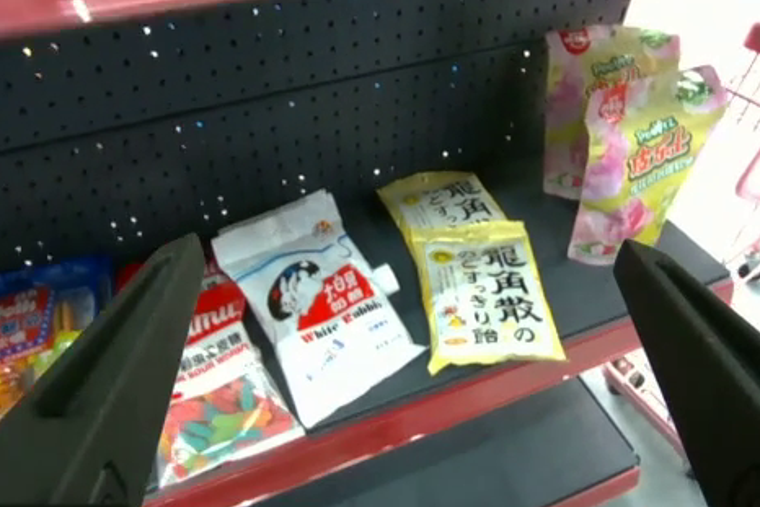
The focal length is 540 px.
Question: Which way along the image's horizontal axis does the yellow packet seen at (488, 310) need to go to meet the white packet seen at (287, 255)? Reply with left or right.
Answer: Left

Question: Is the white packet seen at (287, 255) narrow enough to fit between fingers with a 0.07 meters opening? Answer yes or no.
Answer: No

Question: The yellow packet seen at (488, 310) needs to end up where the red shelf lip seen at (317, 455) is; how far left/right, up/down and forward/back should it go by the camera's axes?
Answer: 0.167 meters to the left; 0.129 meters down; 0.055 meters back

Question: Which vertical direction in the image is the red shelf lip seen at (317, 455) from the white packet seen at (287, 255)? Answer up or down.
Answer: Down

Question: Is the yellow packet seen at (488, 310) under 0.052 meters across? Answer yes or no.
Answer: No

